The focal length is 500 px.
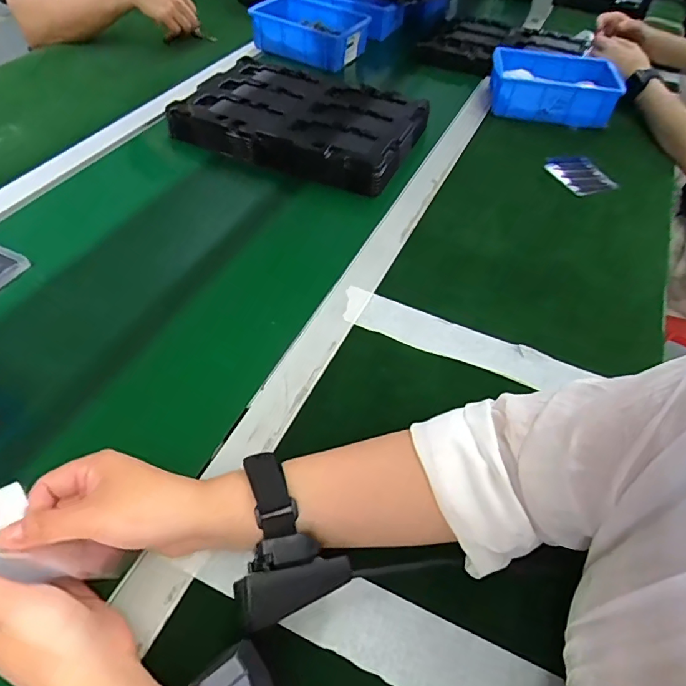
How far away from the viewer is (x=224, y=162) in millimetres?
737

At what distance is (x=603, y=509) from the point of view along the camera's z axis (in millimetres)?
298

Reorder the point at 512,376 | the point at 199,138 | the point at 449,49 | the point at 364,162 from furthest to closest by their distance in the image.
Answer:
1. the point at 449,49
2. the point at 199,138
3. the point at 364,162
4. the point at 512,376

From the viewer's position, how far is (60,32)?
98.4 centimetres

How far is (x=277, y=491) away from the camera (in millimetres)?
333

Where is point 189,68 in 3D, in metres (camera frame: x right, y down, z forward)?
(-0.331, -0.591, 1.070)

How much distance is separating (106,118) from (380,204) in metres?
0.456

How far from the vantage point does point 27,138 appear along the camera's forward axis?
729 millimetres

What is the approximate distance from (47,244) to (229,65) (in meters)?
0.436

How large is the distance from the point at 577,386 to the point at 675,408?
8.0 centimetres

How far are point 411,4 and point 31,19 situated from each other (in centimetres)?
85.4

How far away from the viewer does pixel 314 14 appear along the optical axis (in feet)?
3.553

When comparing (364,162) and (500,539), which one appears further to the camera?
(364,162)

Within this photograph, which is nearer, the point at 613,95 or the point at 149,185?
the point at 149,185

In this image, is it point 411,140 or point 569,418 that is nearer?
point 569,418

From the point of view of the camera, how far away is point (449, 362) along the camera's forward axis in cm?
50.1

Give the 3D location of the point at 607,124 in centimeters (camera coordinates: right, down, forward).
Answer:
(50.8, -42.0, 95.6)

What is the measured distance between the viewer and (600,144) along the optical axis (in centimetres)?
91.7

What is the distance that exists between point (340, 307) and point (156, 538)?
0.300 meters

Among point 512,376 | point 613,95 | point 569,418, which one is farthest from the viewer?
point 613,95

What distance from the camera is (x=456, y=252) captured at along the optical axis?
0.631 metres

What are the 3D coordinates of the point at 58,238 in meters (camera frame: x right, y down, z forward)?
(-0.427, -0.157, 0.748)

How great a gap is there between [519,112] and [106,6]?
0.800 m
